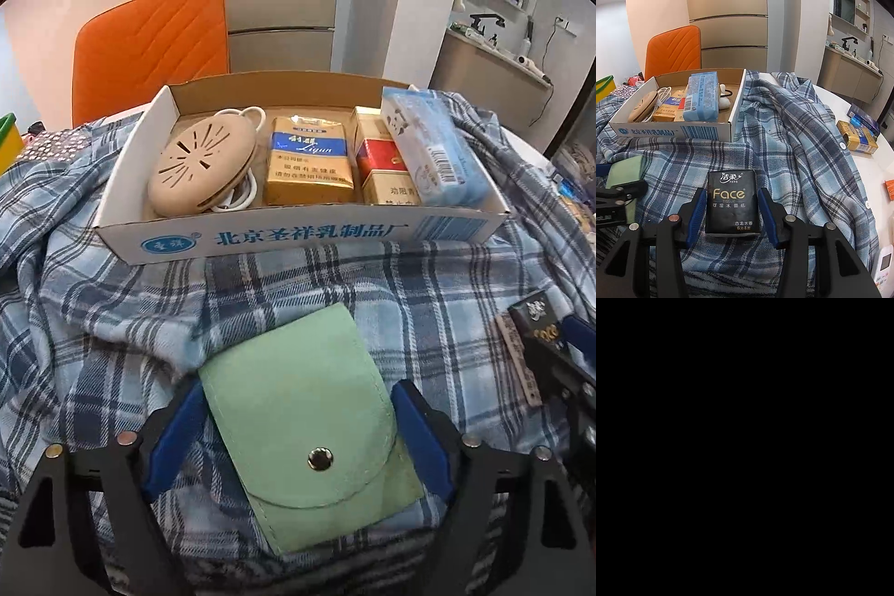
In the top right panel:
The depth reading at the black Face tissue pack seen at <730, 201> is 112 millimeters.
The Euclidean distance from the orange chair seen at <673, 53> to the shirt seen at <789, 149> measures 639 millimeters.
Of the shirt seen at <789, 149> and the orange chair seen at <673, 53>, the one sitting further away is the orange chair.
